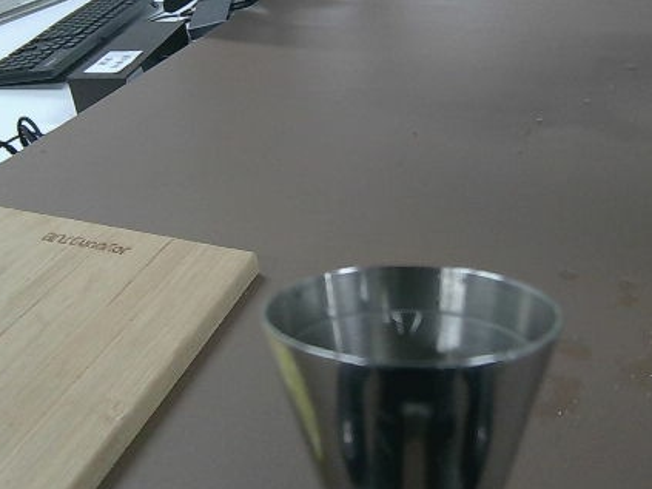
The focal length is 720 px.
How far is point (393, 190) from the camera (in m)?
0.56
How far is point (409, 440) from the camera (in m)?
0.10
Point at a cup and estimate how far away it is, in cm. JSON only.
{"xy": [410, 397], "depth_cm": 9.5}
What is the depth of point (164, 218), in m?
0.55
